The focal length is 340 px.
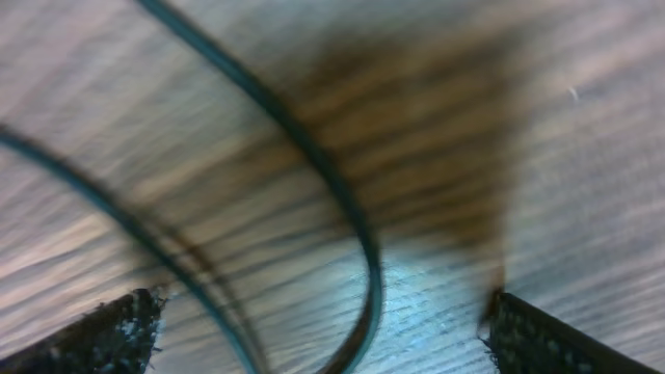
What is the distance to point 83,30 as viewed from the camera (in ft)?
0.257

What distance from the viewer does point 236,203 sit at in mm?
91

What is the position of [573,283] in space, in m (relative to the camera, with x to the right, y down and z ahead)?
(0.068, 0.027, 0.093)

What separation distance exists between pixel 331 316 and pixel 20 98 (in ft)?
0.336

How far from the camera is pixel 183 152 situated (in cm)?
8.7

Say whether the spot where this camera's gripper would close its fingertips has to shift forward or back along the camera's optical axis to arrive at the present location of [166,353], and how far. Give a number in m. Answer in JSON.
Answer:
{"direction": "forward", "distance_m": 0.019}

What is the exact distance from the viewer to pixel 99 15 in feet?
0.252

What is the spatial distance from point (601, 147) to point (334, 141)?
6.4 centimetres

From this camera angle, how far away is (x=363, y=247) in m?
0.094

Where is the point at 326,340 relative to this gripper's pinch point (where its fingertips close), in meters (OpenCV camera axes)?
(-0.001, 0.014, 0.012)

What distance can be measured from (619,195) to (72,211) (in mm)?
147

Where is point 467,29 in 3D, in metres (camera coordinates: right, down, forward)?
(0.030, -0.034, 0.073)

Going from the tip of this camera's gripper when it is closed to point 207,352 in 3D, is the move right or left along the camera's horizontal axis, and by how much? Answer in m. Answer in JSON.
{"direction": "left", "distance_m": 0.041}

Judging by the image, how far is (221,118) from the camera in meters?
0.083

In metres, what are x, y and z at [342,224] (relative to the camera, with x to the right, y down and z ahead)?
(0.003, 0.011, 0.092)

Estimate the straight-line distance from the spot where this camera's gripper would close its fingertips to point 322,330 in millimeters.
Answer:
15

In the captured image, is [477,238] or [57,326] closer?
[477,238]

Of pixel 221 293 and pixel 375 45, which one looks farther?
pixel 221 293

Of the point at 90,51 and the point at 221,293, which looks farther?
the point at 221,293

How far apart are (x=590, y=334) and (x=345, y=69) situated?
10.5cm

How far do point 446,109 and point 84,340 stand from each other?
0.091m

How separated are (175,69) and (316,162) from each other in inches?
1.59

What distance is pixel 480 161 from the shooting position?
0.272 ft

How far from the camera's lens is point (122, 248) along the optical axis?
0.326 feet

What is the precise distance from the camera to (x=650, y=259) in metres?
0.089
